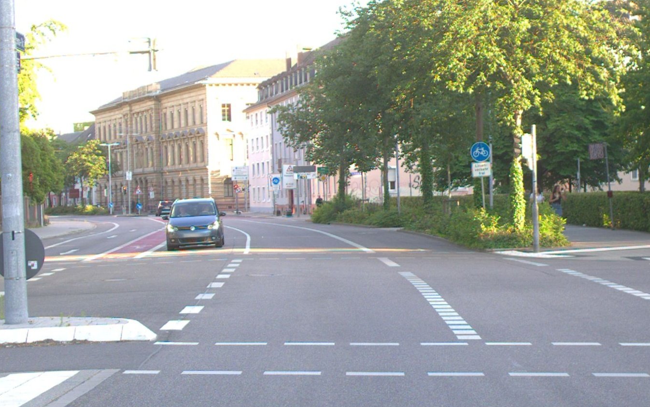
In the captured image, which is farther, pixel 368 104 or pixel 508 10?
pixel 368 104

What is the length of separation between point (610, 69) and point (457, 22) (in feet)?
33.3

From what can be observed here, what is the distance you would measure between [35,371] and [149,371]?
1098mm

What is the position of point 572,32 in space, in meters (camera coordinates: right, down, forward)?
(6.48, -4.46, 43.35)

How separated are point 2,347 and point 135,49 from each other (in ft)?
88.3

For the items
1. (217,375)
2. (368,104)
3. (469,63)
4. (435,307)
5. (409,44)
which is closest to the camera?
(217,375)

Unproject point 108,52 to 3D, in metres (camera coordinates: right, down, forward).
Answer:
(-5.69, -3.94, 43.77)

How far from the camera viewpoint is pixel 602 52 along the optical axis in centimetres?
4673

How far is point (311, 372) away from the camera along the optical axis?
47.4 ft

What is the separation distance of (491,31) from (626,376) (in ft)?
98.0

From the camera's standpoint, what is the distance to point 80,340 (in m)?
17.5

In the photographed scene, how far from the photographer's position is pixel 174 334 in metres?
18.6

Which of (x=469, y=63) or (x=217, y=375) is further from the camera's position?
(x=469, y=63)

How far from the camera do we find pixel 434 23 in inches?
1869

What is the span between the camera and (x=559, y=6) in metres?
46.7

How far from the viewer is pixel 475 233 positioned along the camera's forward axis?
52.8 metres

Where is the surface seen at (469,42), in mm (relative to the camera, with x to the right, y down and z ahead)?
(3845, -4248, 43969)

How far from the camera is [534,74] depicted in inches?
1760

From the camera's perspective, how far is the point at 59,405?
1199cm

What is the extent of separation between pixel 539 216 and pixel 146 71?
37.9 feet

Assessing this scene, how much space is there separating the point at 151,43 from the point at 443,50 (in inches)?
443

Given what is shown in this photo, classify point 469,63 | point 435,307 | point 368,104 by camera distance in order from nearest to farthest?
point 435,307 < point 469,63 < point 368,104
